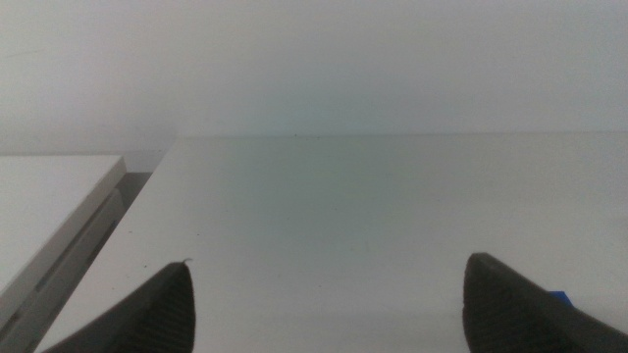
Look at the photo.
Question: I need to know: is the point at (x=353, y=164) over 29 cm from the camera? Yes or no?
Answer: Yes.

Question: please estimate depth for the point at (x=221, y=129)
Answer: The z-distance from the camera to the point at (x=221, y=129) is 63.9 cm.

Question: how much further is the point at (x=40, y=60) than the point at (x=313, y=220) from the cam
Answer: The front-to-back separation from the point at (x=313, y=220) back to the point at (x=40, y=60) is 13.7 cm.

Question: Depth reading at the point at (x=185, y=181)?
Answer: From the viewpoint of this photo, the point at (x=185, y=181) is 52.9 cm away.

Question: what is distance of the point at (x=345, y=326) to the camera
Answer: The camera depth at the point at (x=345, y=326) is 33.4 cm.

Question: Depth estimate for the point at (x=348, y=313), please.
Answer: The point at (x=348, y=313) sits 34.5 cm from the camera.

